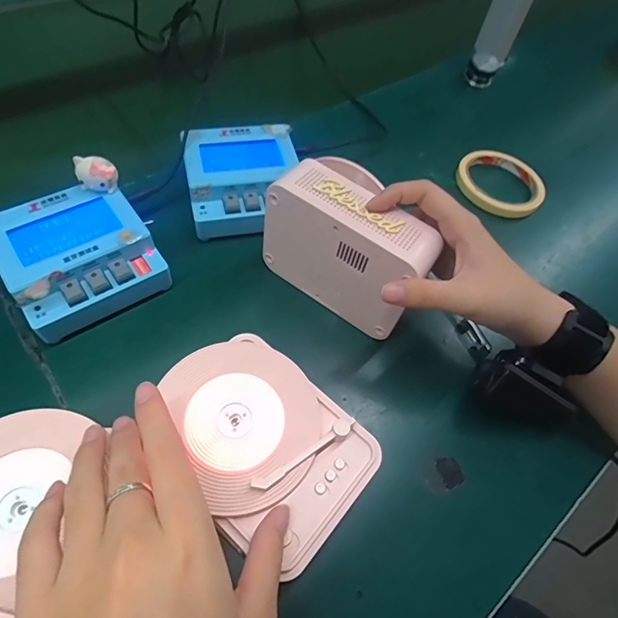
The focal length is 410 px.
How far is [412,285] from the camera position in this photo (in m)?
0.26

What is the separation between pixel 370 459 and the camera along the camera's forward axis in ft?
0.83

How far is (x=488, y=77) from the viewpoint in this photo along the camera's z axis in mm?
554

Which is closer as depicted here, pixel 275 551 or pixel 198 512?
pixel 198 512

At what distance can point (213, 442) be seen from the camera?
239 millimetres

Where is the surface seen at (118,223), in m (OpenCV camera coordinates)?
(-0.146, -0.065, 0.315)

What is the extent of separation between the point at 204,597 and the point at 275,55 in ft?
1.83

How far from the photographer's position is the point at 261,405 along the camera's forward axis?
25.5cm

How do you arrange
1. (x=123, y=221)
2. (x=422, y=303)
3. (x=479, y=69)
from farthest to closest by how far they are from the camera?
1. (x=479, y=69)
2. (x=123, y=221)
3. (x=422, y=303)

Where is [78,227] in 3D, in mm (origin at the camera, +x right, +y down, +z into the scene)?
(-175, -62, 314)

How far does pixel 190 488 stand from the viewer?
0.18 m

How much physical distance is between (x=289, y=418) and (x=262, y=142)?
0.26 m

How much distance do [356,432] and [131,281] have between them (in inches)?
7.83

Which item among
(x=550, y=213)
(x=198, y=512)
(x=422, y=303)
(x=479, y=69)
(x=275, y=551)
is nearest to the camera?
(x=198, y=512)

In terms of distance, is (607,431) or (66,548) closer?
(66,548)

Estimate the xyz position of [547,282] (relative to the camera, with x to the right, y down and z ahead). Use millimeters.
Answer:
(233, -26, 403)

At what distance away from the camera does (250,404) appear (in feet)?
0.83

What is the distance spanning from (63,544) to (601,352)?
0.32m

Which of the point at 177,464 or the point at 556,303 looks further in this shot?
the point at 556,303

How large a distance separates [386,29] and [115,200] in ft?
2.26

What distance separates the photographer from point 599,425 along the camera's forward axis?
31.3 cm

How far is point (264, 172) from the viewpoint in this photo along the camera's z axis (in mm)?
367

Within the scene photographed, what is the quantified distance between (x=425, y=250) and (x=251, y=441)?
16.4 centimetres
